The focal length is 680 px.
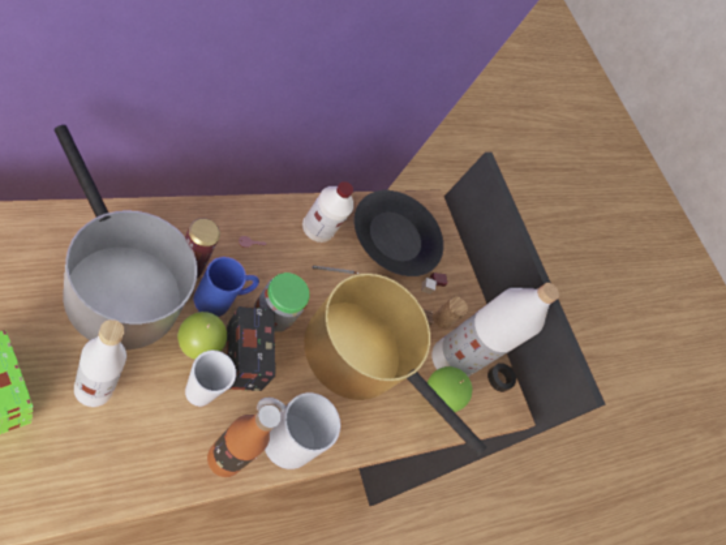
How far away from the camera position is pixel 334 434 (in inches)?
42.46

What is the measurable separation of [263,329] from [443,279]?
455 mm

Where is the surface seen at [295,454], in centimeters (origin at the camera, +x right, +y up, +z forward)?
(-10.5, -28.0, 105.9)

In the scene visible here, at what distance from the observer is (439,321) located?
137.5 centimetres

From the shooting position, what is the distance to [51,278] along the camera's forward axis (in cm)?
109.9

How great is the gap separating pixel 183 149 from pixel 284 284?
0.413m

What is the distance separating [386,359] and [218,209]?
43.1cm

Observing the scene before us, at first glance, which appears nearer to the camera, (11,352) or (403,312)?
(11,352)

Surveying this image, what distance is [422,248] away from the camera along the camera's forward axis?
1.463 metres

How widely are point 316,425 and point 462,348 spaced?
307 millimetres

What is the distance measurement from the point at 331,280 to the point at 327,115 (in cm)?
35.7

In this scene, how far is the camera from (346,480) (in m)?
2.088

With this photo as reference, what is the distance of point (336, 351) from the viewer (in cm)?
113.2

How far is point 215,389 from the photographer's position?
111.4 centimetres

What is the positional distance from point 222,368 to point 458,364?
1.484ft

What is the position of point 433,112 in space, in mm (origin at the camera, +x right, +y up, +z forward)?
(158, 359, 1528)

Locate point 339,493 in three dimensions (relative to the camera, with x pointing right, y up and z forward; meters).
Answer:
(-0.071, -0.657, 2.061)

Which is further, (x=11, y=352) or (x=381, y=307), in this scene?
(x=381, y=307)

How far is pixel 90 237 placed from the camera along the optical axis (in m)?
1.091

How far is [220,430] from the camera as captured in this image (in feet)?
3.626
